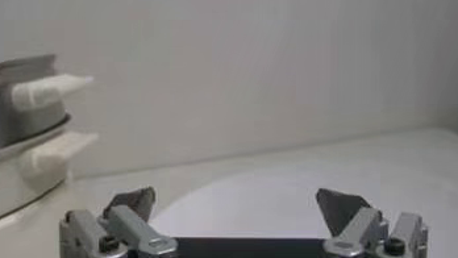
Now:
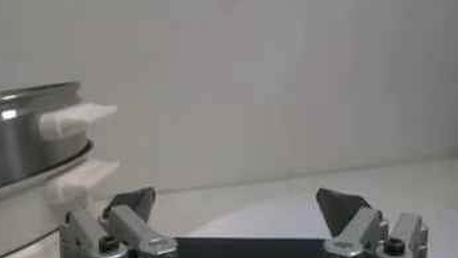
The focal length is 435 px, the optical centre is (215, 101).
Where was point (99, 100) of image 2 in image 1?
[80, 77]
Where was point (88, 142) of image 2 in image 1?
[66, 115]
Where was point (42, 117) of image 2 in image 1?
[16, 87]
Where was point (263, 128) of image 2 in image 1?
[246, 102]
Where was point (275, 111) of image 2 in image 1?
[258, 84]
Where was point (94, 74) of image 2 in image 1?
[74, 51]
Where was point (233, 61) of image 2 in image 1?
[215, 35]
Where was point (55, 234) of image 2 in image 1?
[35, 206]
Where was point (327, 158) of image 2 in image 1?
[310, 131]
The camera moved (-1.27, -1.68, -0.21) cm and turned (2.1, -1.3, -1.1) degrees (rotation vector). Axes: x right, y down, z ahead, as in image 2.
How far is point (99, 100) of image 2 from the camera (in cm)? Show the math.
Match in image 1: (80, 77)
Lens distortion: small
Corrected for the turn = (80, 77) rotated by (-2.1, 1.3, 1.1) degrees = (91, 91)
Shift in y = 91 − 100 = -9 px, too small to triangulate
Depth ≈ 76.9 cm
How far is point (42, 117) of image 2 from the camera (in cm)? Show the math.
Match in image 1: (16, 87)
Lens distortion: small
Corrected for the turn = (16, 87) rotated by (-2.1, 1.3, 1.1) degrees = (28, 99)
Shift in y = 99 − 117 = -18 px
Pixels from centre = 99 − 101 = -2 px
Depth = (focal length × move down − pixels from centre × move ahead) / shift = (435 × (-1.68) − (-2) × (-0.21)) / (-18) = (-730.8 − 0.42) / (-18) = -731.22 / (-18) = 40.6 cm
